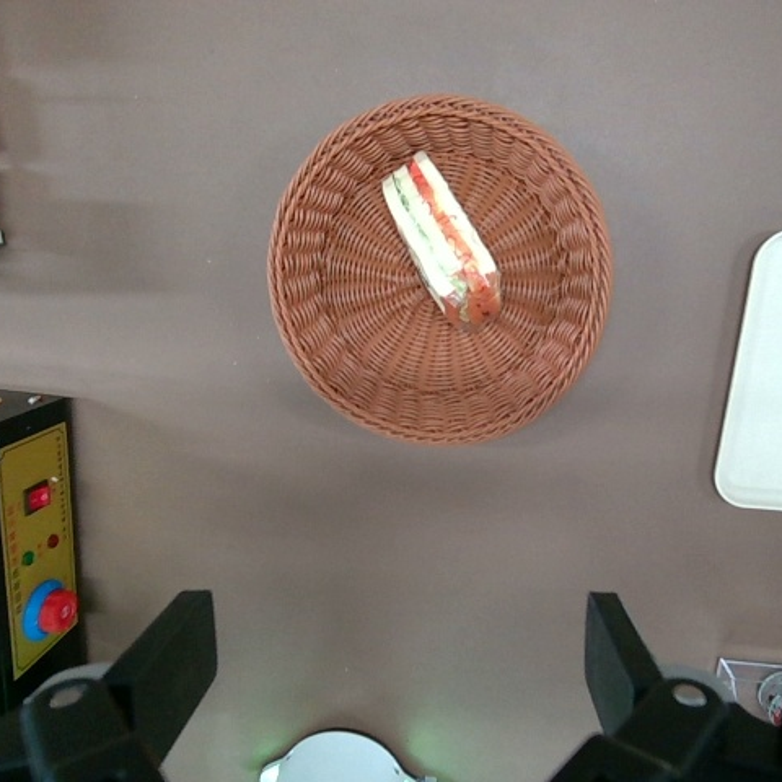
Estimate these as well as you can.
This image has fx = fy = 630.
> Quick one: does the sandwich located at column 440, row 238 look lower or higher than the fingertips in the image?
higher
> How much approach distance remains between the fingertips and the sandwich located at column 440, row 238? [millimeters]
340 millimeters
